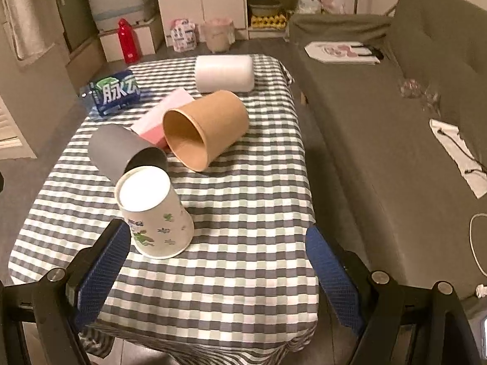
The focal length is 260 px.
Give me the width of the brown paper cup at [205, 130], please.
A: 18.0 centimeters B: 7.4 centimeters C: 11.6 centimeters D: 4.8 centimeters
B: 7.4 centimeters

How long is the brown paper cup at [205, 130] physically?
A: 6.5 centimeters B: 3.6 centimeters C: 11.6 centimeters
C: 11.6 centimeters

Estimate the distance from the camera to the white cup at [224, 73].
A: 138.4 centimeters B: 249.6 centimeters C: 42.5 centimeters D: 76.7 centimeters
C: 42.5 centimeters

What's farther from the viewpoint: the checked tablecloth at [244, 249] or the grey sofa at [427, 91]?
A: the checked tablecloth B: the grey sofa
B: the grey sofa

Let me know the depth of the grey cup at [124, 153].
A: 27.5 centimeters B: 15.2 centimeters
A: 27.5 centimeters

